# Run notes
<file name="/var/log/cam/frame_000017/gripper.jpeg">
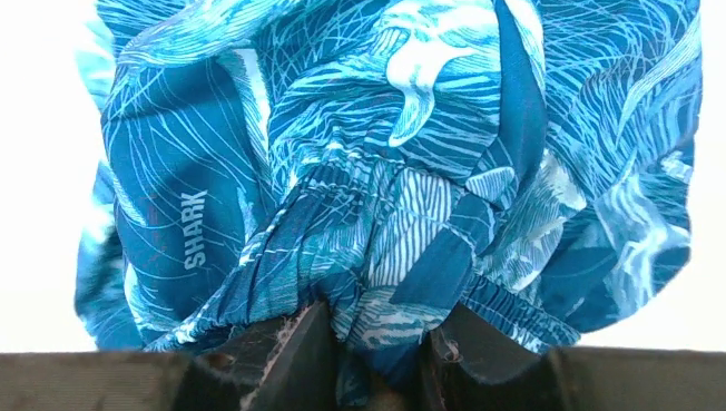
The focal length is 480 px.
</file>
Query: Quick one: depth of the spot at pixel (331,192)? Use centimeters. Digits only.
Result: 8.8
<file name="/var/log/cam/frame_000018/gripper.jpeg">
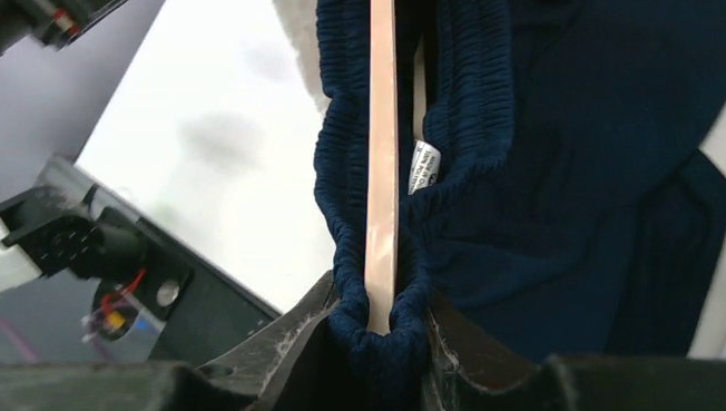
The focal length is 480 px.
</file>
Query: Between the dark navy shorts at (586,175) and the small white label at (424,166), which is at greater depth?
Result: dark navy shorts
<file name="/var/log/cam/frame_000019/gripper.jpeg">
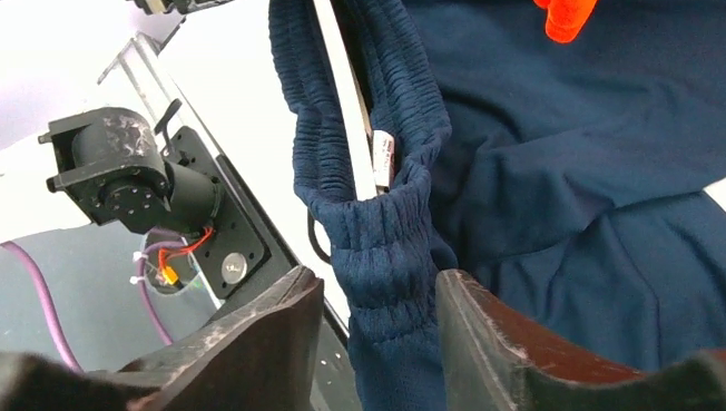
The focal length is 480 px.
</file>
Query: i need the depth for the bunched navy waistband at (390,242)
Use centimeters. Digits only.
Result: 19.7
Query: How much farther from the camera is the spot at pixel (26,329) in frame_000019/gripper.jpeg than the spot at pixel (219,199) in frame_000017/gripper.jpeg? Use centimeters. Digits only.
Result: 50.7
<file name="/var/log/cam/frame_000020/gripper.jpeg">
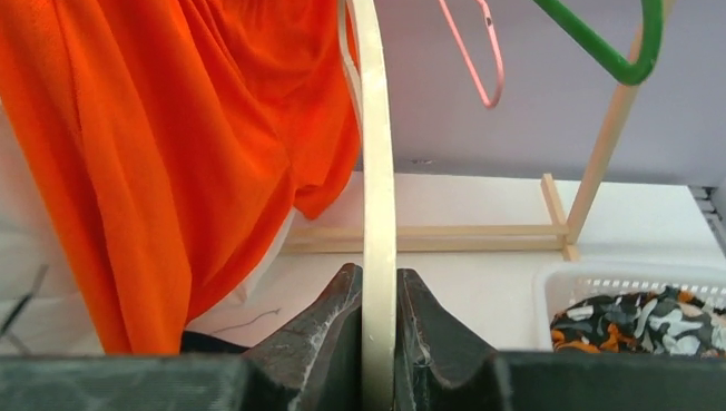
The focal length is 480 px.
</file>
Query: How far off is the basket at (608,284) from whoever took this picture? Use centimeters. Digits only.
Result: 51.0
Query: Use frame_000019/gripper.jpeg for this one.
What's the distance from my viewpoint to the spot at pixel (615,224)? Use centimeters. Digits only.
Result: 29.4
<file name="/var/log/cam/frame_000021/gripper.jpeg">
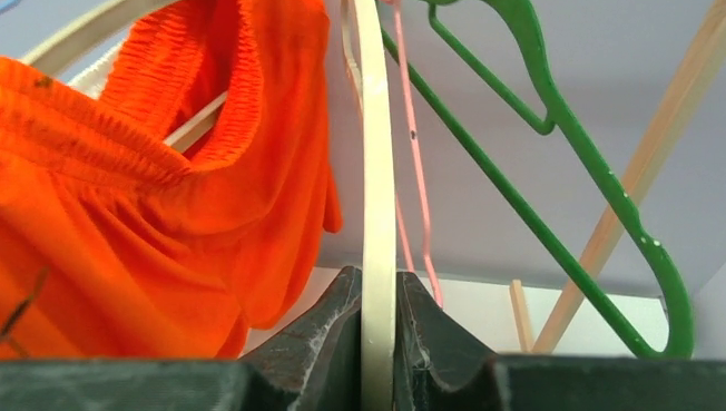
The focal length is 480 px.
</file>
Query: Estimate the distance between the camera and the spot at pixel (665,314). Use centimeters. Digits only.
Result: 70.5
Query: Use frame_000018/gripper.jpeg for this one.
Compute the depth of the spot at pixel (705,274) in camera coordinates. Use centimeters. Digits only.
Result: 32.6
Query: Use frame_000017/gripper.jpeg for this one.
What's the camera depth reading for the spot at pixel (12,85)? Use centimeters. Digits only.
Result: 24.5
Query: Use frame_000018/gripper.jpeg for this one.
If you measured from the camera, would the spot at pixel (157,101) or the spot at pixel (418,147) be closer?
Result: spot at pixel (418,147)
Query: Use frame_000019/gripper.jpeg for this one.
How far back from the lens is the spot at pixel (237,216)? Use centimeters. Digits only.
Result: 47.1
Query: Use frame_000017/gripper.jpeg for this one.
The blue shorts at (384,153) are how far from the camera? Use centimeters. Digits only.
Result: 9.1
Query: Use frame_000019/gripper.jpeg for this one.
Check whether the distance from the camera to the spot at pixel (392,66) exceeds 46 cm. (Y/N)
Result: N
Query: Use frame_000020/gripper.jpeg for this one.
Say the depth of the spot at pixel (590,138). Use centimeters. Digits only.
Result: 71.3
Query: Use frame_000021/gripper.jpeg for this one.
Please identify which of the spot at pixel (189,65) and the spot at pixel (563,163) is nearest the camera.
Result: spot at pixel (189,65)
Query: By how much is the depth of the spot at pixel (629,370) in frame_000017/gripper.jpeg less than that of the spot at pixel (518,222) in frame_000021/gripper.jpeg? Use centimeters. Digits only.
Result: 62.6
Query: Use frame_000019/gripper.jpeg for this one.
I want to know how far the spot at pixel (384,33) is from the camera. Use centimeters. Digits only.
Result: 24.9
